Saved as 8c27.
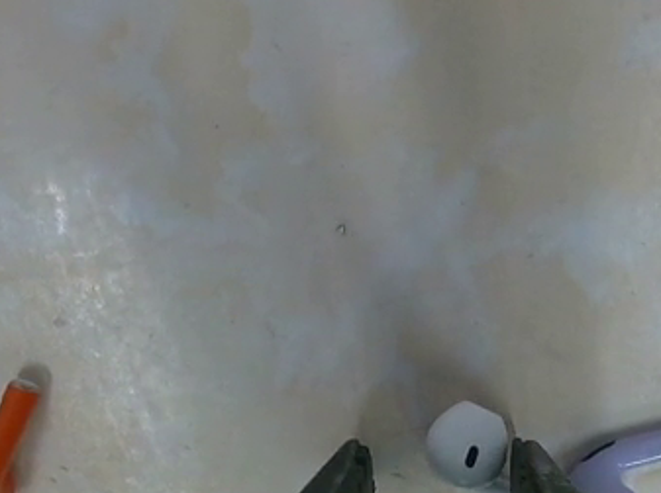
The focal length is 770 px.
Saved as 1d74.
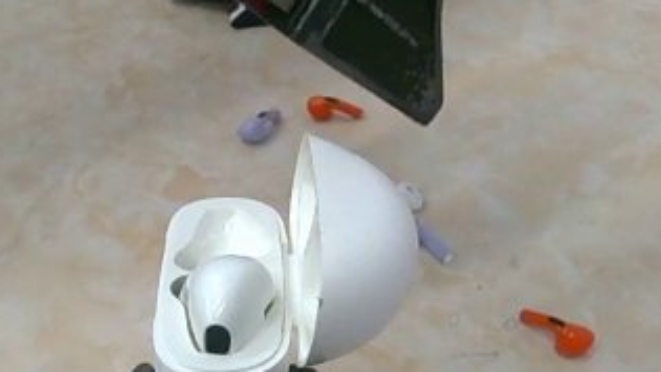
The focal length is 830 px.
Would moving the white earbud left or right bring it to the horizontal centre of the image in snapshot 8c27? left
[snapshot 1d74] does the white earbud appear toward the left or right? left
